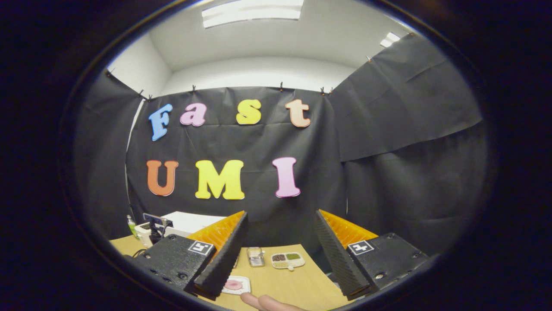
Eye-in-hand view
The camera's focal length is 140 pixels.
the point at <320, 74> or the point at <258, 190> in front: The point at <258, 190>.
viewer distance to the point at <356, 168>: 32.5 inches.
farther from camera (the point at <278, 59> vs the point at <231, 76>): The point at <278, 59>.
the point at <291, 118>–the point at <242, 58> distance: 48.6 inches.
